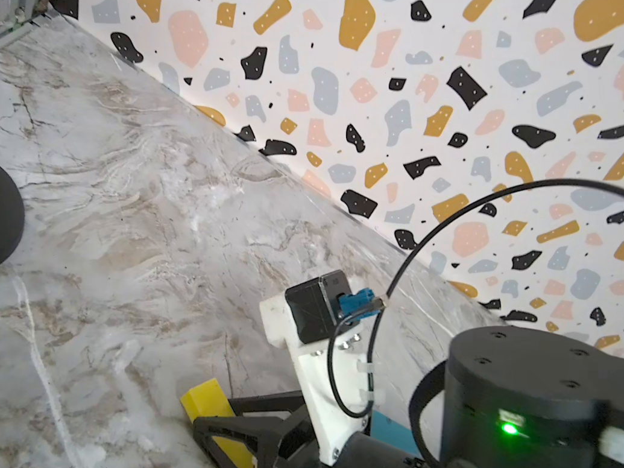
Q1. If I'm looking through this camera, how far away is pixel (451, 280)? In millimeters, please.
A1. 750 millimeters

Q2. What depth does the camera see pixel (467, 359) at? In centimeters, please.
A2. 18.6 centimeters

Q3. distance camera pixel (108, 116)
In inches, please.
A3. 16.6 inches

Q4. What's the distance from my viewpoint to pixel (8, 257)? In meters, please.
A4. 0.263 meters

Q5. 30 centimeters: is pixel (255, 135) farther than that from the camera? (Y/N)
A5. Y

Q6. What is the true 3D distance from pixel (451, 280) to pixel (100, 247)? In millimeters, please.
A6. 591 millimeters

